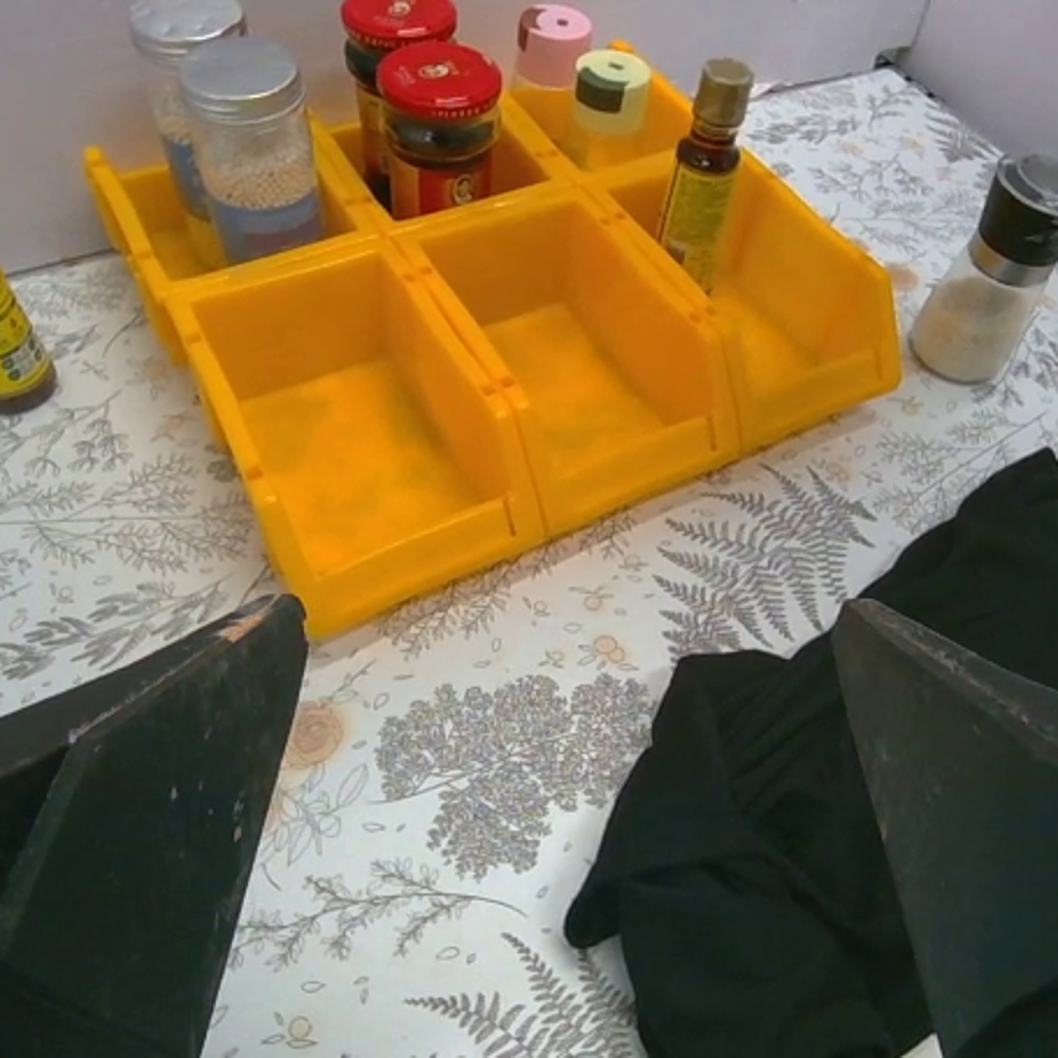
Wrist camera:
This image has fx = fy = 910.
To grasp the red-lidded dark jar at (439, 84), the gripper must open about 6.1 centimeters.
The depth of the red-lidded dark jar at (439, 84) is 47.1 centimeters.
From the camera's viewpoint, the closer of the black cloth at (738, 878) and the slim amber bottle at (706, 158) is the black cloth.
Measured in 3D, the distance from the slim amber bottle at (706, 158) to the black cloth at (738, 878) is 37.4 centimeters.
